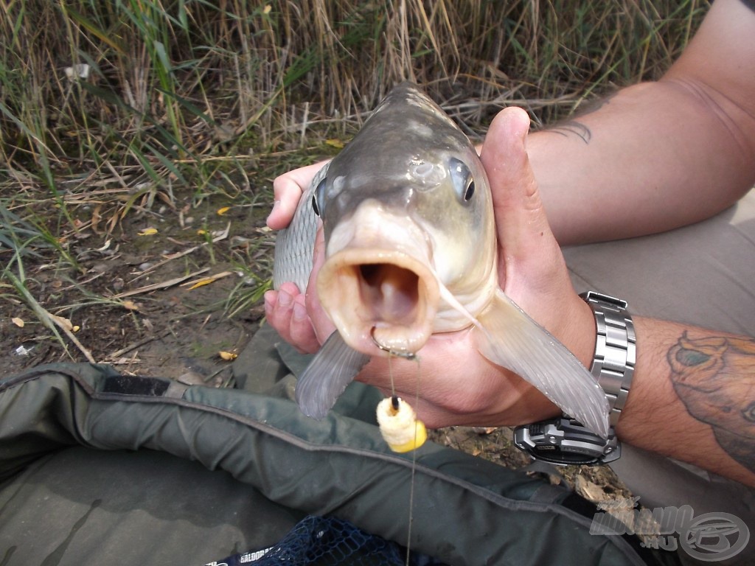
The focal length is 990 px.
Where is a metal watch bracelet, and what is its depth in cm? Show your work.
Pixel: (613, 349)
Edge pixels: (607, 295), (615, 427)
Size in the image = √((615 − 607)² + (427 − 295)²) = 132 px
True size ≈ 5.7 cm
Distance = focal length × true size / size in the image = 990 × 5.7 / 132 = 42.8 cm
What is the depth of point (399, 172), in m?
0.350
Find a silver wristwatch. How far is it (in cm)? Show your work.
Pixel: (607, 376)
Edge pixels: (559, 464), (626, 301)
Size in the image = √((626 − 559)² + (464 − 301)²) = 176 px
True size ≈ 7.8 cm
Distance = focal length × true size / size in the image = 990 × 7.8 / 176 = 43.9 cm
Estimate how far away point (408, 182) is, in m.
0.346
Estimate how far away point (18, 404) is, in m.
0.498
